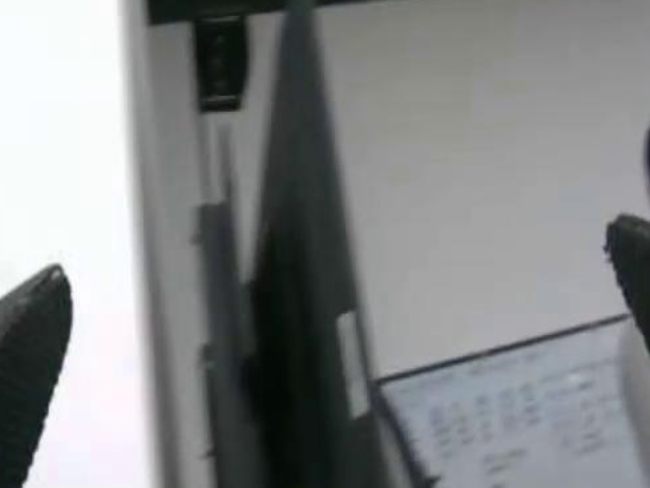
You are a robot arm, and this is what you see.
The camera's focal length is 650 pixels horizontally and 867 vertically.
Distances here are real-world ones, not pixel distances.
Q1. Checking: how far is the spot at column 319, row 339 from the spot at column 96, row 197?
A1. About 28.5 centimetres.

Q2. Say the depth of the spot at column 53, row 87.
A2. About 75.4 centimetres.

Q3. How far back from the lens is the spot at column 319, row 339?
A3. About 68.1 centimetres.

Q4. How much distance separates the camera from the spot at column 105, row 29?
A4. About 79.0 centimetres.

